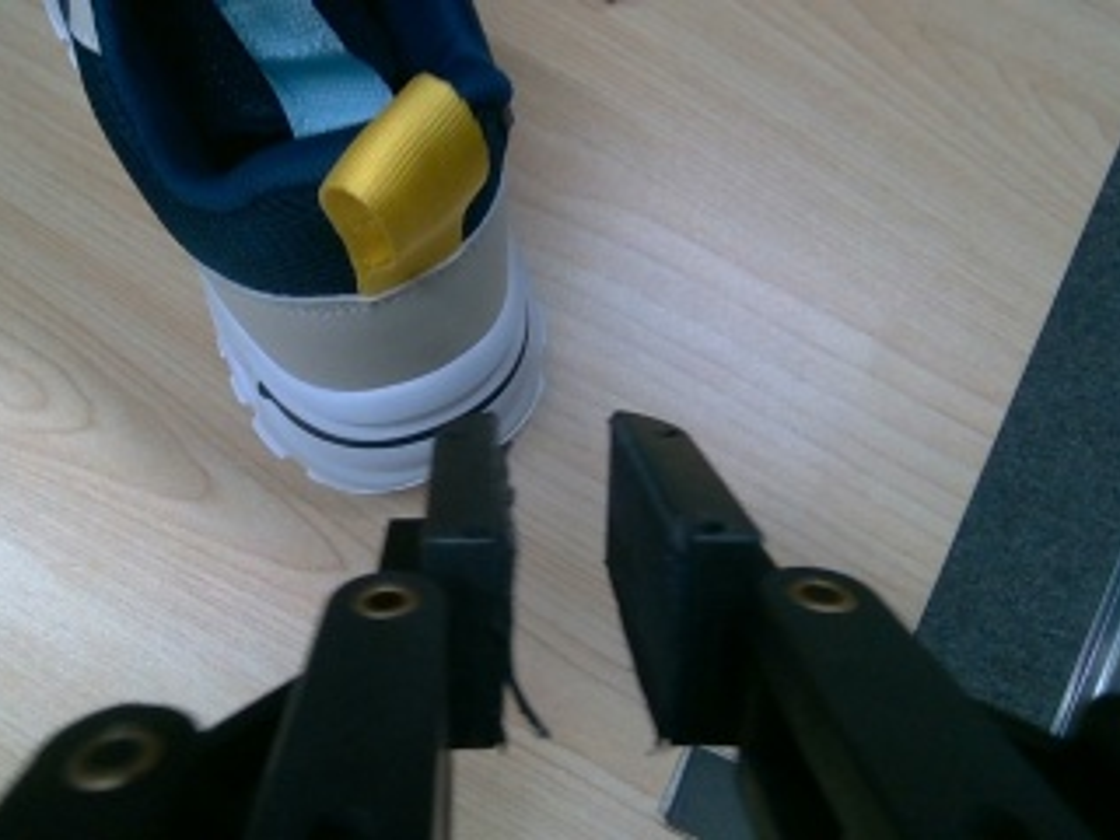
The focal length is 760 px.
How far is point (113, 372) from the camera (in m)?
0.203
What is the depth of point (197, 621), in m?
0.192
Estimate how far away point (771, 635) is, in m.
0.070
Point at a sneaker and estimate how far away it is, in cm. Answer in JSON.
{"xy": [330, 176], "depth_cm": 9.6}
